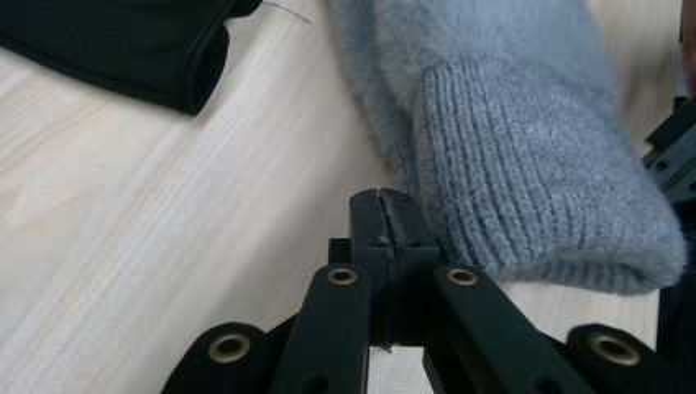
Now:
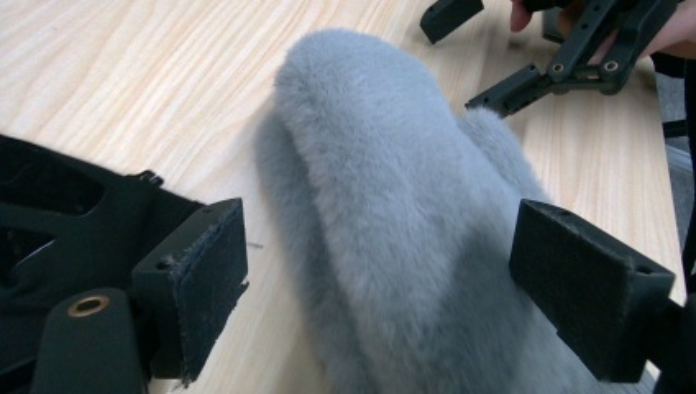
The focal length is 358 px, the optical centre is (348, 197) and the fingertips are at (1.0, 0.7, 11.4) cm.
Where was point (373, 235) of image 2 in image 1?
out of view
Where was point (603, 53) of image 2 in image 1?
out of view
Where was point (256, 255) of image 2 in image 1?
[304, 28]
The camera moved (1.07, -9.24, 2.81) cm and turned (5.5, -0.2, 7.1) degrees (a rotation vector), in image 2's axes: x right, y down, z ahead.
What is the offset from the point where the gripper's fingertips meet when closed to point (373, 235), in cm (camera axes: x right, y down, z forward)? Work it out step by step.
Match in image 1: out of view, so can't triangulate
Depth by eye ≈ 11.5 cm
Right of the camera = (x - centre x) · depth / focal length = (373 - 348) · 11.5 / 358 = 0.8 cm
Down from the camera = (y - centre y) · depth / focal length = (235 - 197) · 11.5 / 358 = 1.2 cm
Offset = (right, down, depth) - fingertips = (0.8, 1.2, 11.5) - (1.0, 0.7, 11.4) = (-0.2, 0.5, 0.1) cm
Is that point where the fingertips would close? yes
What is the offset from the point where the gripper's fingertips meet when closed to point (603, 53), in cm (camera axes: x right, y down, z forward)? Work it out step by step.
Match in image 1: out of view, so can't triangulate
Depth by eye ≈ 17.6 cm
Right of the camera ≈ 12.7 cm
Down from the camera ≈ -7.2 cm
Offset = (right, down, depth) - fingertips = (12.7, -7.2, 17.6) - (1.0, 0.7, 11.4) = (11.7, -7.9, 6.2) cm
Is that point where the fingertips would close? no
